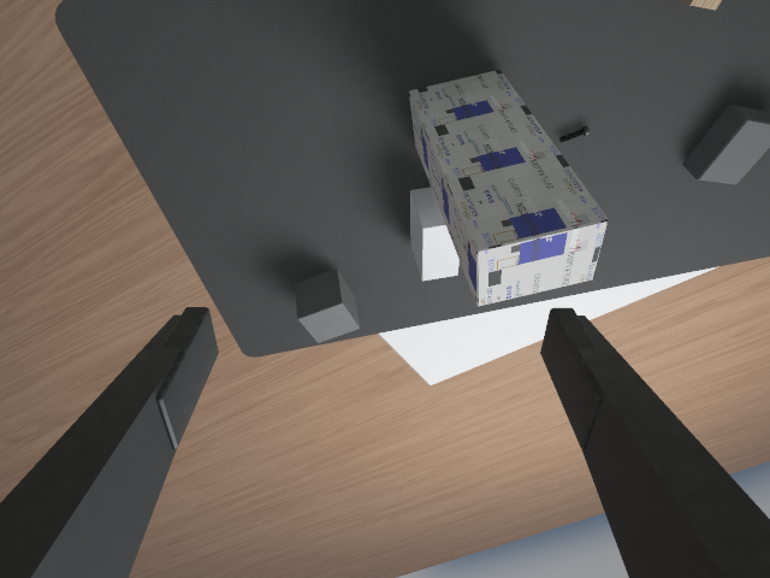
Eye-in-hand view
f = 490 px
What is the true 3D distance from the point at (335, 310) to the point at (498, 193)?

22.9 centimetres

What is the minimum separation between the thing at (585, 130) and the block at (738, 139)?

11.9 centimetres

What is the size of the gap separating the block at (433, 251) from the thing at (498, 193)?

4.3 centimetres

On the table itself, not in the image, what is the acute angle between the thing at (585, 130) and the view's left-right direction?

18 degrees

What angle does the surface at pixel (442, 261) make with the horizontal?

0 degrees

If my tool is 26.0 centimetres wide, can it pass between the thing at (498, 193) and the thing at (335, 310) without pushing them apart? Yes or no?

no

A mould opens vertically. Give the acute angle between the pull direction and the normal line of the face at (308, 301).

90 degrees

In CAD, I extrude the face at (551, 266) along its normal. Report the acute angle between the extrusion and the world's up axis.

0 degrees

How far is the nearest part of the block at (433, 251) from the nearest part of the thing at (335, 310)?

7.6 centimetres

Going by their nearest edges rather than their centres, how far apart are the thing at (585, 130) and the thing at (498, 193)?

5.7 centimetres

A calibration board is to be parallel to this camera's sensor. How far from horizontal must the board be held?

49 degrees

